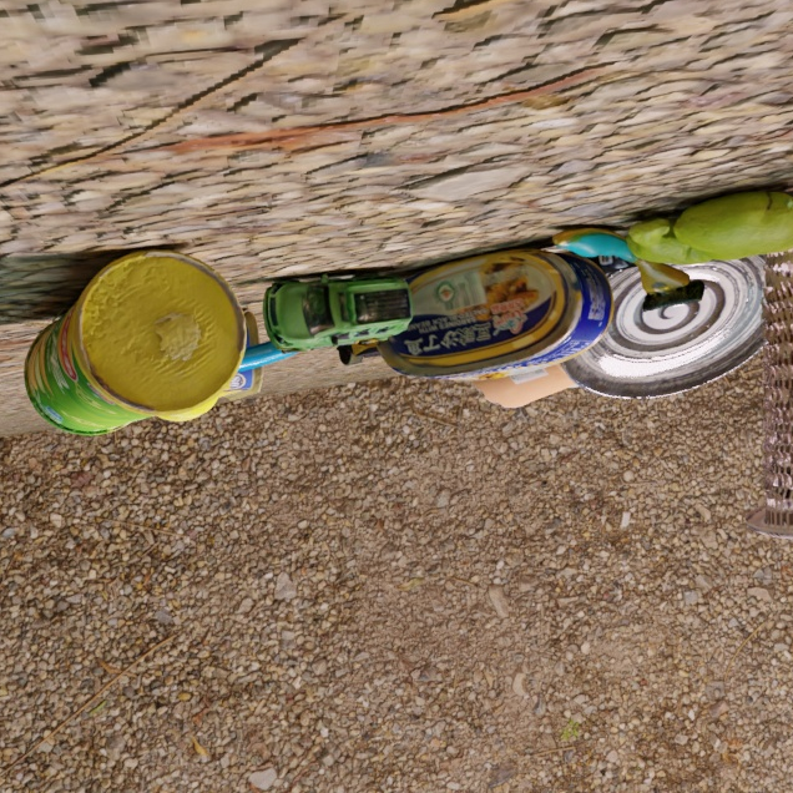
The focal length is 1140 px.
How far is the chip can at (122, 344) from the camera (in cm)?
57.5
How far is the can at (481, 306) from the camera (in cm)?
70.8
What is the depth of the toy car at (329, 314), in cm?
67.0
